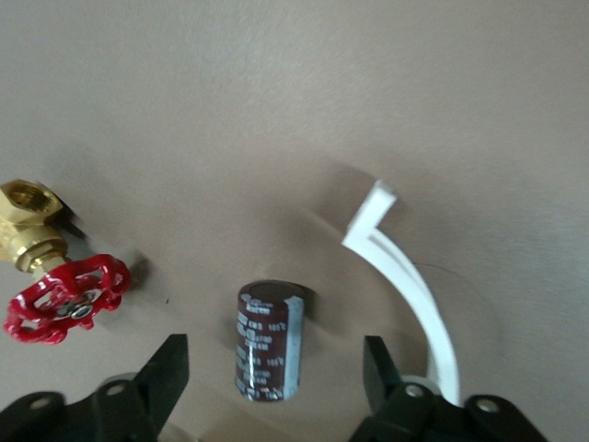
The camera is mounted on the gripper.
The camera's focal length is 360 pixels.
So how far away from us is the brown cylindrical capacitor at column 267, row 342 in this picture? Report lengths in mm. The brown cylindrical capacitor at column 267, row 342 sits about 149 mm away.
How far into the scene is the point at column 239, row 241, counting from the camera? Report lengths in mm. It's about 168 mm away.
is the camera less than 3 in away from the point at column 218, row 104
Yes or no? No.
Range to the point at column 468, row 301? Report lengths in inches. Its depth is about 6.1 in.
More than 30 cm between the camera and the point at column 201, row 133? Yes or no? No.
